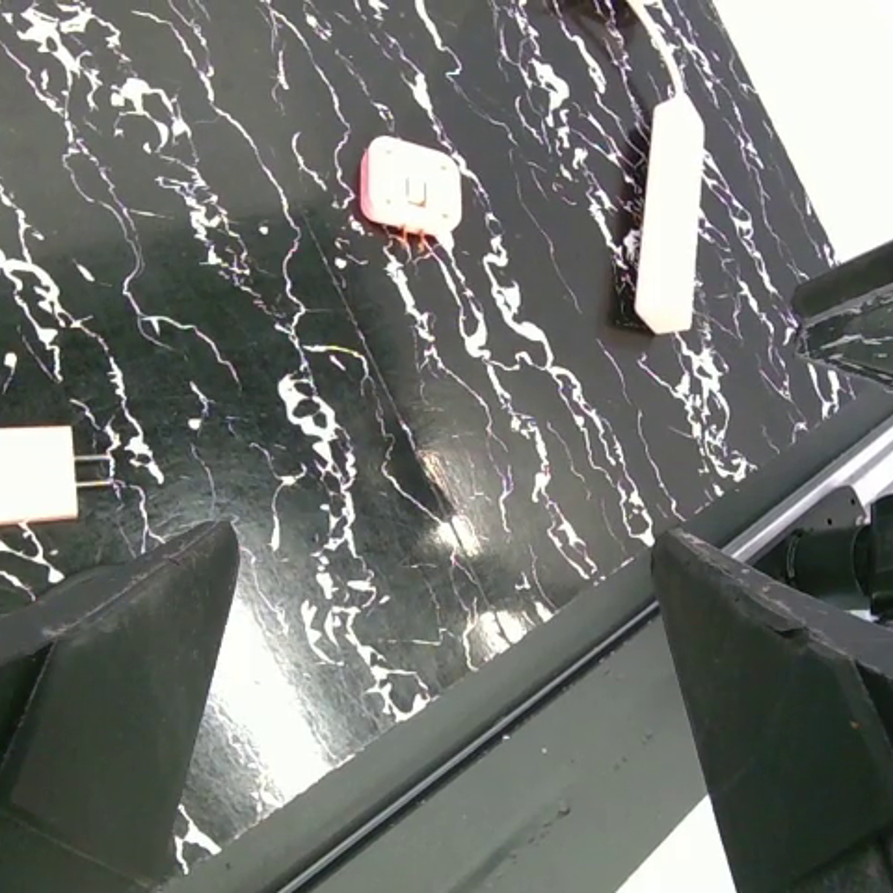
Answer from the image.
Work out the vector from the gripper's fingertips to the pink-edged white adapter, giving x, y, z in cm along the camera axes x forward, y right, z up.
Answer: (31.5, -2.4, 19.0)
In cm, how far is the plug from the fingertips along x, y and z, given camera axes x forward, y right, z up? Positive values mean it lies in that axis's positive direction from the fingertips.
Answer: (16.8, -19.0, 1.0)
